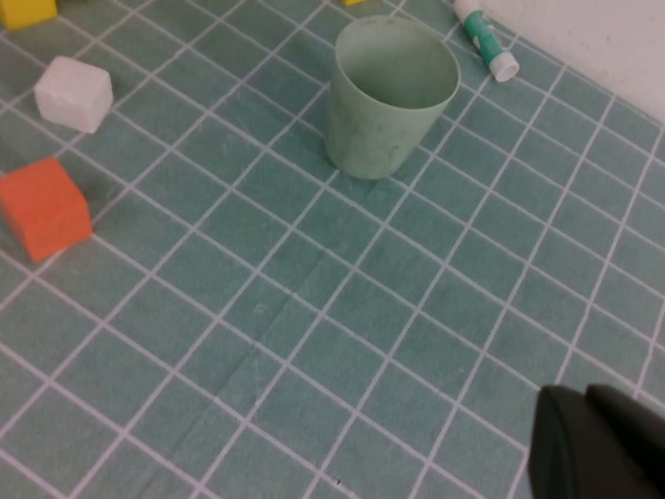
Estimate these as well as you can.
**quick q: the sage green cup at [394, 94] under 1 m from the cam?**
yep

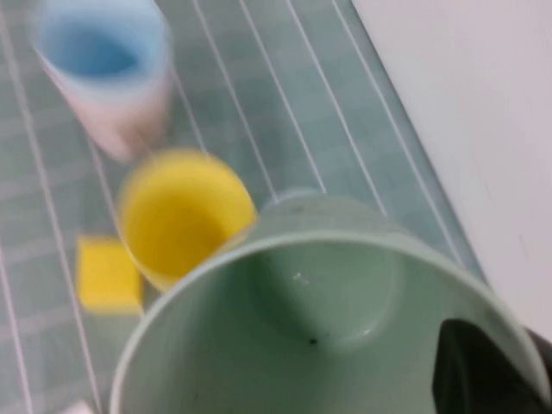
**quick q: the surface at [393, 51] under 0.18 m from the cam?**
nope

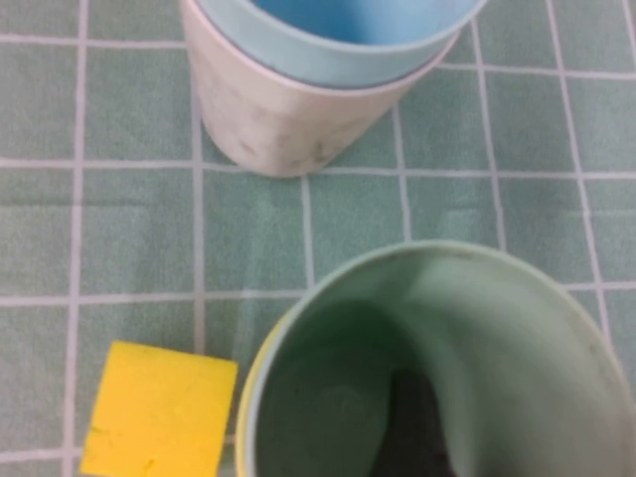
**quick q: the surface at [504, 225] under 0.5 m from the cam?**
yep

